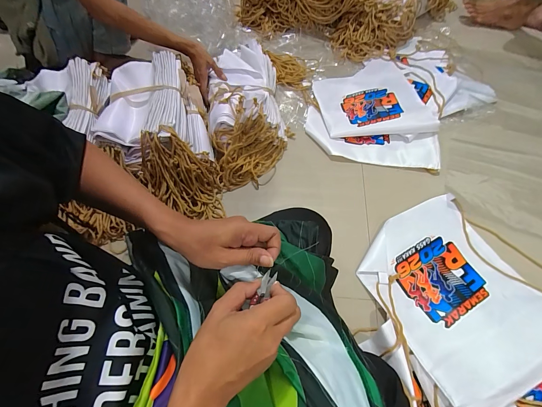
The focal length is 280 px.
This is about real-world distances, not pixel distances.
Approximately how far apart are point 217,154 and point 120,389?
2.078 ft

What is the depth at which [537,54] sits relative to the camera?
1.015m

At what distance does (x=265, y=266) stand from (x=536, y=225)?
73.8 cm

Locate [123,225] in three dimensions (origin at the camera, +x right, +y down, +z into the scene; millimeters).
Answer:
(-368, 54, 694)

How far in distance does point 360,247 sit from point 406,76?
2.141 feet

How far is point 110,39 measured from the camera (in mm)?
856

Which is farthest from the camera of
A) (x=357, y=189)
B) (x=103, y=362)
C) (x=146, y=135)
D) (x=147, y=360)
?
(x=357, y=189)

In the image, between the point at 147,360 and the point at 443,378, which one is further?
the point at 443,378

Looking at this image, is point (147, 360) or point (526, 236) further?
point (526, 236)

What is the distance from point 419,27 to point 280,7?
55.7 centimetres

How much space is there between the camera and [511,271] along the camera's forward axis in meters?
0.628

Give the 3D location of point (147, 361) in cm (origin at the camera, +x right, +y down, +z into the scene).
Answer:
(-14.4, 18.4, 32.4)

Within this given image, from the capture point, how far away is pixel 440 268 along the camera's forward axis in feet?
2.095

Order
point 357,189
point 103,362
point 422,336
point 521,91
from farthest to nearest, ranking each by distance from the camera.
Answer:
point 521,91, point 357,189, point 422,336, point 103,362

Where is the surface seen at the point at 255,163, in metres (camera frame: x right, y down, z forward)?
(-0.044, -0.111, 0.772)

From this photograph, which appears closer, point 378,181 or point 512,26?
point 378,181

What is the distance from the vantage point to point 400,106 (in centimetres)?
86.5

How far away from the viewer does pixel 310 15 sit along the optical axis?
1042 mm

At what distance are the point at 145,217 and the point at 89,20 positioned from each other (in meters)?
0.782

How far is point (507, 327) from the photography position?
53.3 centimetres

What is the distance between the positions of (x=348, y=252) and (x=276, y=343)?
1.358 ft

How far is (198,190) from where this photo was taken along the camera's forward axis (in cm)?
71.4

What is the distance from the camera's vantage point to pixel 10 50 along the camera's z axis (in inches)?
44.41
